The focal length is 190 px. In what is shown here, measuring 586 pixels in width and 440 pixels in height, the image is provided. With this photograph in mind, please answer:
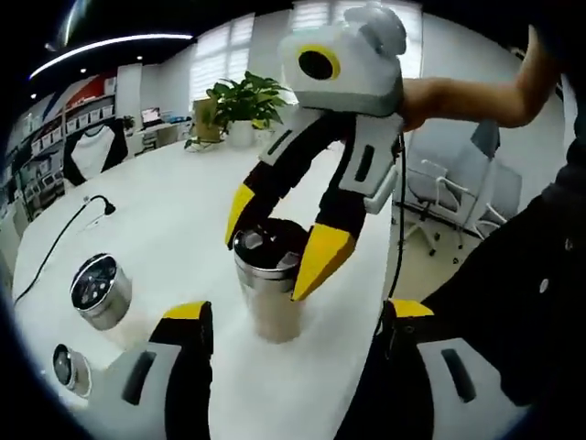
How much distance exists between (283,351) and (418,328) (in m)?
0.15

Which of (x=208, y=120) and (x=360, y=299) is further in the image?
(x=208, y=120)

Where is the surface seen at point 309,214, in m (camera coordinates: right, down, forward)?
(0.019, -0.007, 0.384)

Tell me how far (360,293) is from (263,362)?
0.487ft

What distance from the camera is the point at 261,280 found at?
10.9cm

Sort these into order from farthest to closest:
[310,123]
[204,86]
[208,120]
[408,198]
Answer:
[204,86]
[408,198]
[208,120]
[310,123]

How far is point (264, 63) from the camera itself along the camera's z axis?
2.06 metres

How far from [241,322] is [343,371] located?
0.403 feet

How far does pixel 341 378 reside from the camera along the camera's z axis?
0.456ft

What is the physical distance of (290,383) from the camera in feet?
0.44

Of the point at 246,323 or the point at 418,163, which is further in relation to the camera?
the point at 418,163

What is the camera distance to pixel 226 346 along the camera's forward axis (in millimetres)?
158

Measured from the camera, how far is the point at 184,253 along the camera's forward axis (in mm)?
259

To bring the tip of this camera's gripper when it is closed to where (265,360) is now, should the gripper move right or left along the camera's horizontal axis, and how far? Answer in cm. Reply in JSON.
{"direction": "left", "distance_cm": 3.1}

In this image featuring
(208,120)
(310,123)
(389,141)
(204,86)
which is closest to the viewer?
(389,141)

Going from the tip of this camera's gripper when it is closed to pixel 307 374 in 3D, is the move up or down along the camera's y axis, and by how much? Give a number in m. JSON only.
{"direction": "down", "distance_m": 0.101}

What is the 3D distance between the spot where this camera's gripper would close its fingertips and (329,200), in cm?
6.6

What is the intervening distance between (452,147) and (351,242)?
2.21 m

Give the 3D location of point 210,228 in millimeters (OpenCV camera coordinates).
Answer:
(-159, 18, 317)

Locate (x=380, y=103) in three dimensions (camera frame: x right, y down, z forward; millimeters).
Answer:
(48, -69, 93)

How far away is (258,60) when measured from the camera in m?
2.07

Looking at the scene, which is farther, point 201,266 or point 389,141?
point 201,266

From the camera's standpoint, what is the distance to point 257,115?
760mm

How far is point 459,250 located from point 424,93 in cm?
214.5

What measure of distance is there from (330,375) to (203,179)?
0.54 meters

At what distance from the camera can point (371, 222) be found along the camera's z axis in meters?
0.38

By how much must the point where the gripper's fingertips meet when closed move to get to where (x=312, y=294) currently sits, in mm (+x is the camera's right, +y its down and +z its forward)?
(19, 45, 104)
